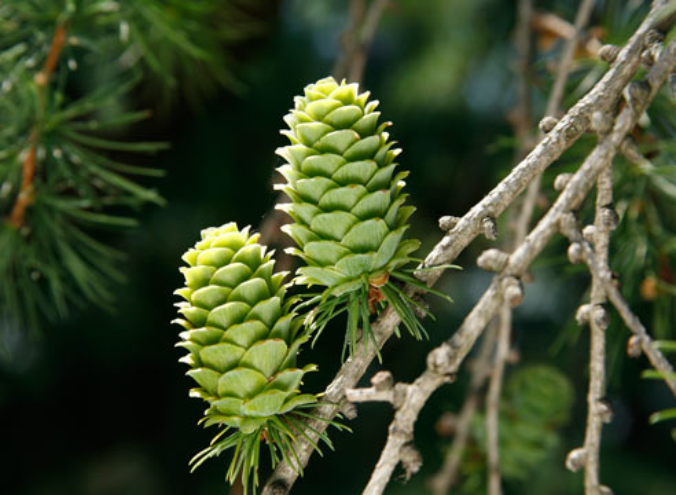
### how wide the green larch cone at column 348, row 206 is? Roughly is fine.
Maybe 2 cm.

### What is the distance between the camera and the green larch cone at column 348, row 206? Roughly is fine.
Looks like 16 cm.

